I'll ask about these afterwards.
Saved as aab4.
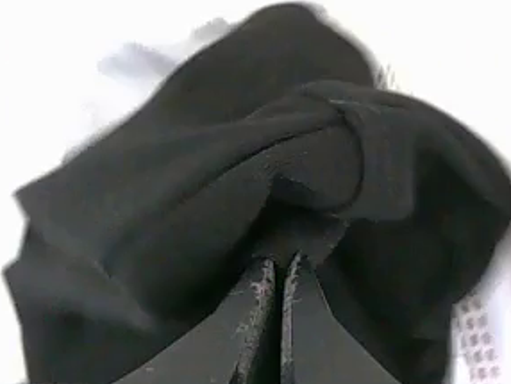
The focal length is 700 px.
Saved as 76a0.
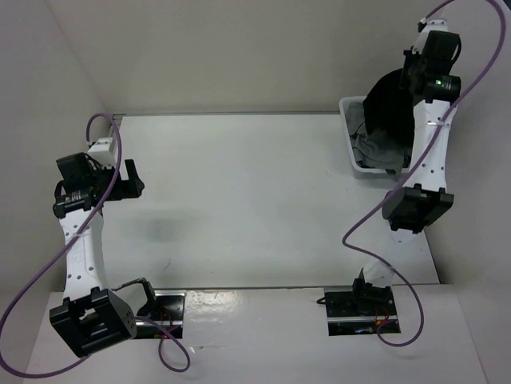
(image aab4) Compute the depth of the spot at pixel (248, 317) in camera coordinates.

0.106 m

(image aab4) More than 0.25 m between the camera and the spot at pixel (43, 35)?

Yes

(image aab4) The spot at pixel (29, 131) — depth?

0.539 m

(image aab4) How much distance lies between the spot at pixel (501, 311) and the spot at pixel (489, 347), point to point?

0.025 m

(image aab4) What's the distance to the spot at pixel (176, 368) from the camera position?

0.087 m

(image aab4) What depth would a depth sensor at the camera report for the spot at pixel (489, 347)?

0.424 m

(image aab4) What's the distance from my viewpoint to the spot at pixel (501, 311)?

0.416 m

